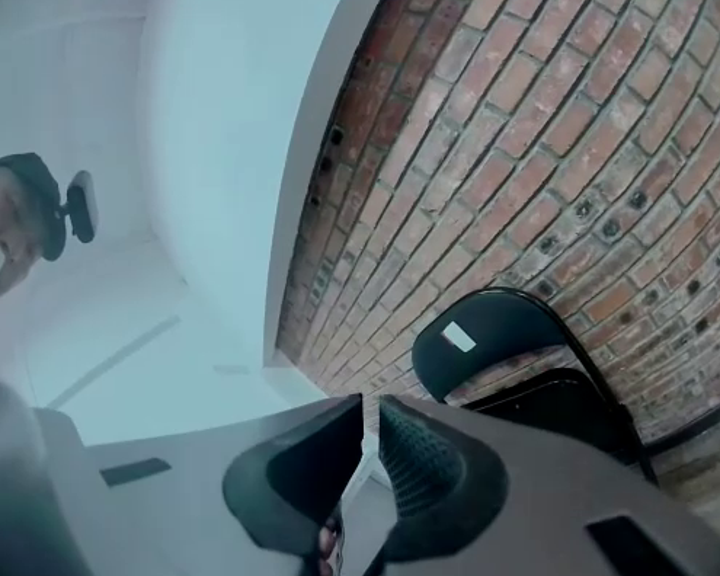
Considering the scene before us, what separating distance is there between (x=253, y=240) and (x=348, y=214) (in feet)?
0.936

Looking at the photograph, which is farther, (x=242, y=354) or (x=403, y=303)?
(x=242, y=354)

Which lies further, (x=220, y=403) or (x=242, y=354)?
(x=242, y=354)

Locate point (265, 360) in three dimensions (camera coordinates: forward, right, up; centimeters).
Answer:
(116.5, -54.0, -41.0)

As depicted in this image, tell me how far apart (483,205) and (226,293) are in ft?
3.454

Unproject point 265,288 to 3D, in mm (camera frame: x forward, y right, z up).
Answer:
(685, -309, -2)

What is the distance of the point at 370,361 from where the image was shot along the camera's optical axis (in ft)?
2.628

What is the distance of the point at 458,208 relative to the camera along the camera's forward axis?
0.392 meters

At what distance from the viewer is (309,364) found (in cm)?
114.5

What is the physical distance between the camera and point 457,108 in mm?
304

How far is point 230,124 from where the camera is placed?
43.0 centimetres

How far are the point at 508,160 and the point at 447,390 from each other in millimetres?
584

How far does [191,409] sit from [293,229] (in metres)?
1.227

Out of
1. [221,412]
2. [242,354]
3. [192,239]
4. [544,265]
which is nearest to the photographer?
[544,265]

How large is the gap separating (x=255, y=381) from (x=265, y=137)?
1.280 metres

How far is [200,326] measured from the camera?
1281mm

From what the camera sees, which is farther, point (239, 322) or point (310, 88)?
point (239, 322)

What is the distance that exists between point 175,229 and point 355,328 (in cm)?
123.0

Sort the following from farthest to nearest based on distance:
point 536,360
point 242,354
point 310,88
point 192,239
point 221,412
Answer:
point 242,354 → point 221,412 → point 192,239 → point 536,360 → point 310,88

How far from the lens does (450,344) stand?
0.502 meters

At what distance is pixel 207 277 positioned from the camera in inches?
40.61

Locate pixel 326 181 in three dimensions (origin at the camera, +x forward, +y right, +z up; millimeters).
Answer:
(533, -88, 278)

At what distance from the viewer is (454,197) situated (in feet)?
1.267
